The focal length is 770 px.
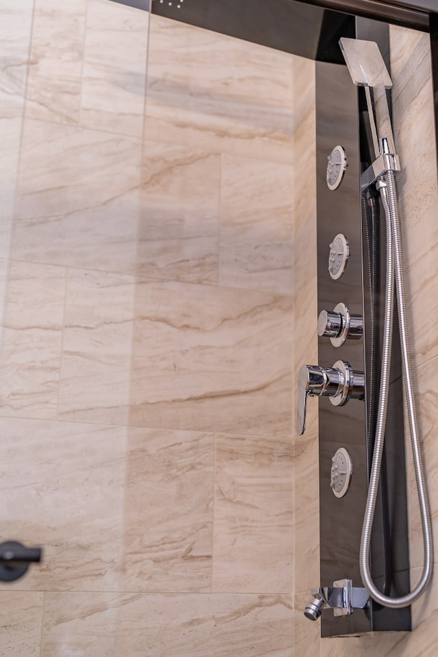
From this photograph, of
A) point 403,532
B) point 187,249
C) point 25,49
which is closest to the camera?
point 403,532

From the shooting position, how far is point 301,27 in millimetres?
1472

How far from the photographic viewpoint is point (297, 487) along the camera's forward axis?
5.41ft

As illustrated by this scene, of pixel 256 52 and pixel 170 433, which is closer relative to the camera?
pixel 170 433

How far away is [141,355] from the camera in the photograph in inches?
63.8

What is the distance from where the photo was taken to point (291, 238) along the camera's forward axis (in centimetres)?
184

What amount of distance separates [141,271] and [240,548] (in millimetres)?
620

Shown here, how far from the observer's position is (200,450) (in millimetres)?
1622

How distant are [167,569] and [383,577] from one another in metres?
0.47

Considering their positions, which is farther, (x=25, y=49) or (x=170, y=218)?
(x=170, y=218)

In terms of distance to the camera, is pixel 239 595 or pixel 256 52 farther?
pixel 256 52

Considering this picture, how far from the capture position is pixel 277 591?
1585 millimetres

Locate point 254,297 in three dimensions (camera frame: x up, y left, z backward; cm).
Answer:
(7, -8, -177)

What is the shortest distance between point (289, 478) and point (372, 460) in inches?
17.1

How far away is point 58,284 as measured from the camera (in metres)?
1.58

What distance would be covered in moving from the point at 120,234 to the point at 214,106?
17.2 inches

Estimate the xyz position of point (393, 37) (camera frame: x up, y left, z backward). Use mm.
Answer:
(549, -330, -1456)

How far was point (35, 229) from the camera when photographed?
62.8 inches

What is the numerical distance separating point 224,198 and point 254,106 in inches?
10.6

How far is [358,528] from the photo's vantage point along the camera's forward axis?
129 centimetres

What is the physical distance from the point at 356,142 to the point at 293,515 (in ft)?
2.56

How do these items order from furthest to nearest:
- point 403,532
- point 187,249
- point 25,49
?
point 187,249 > point 25,49 > point 403,532

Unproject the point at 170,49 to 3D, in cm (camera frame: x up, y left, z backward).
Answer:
(66, 12, -183)
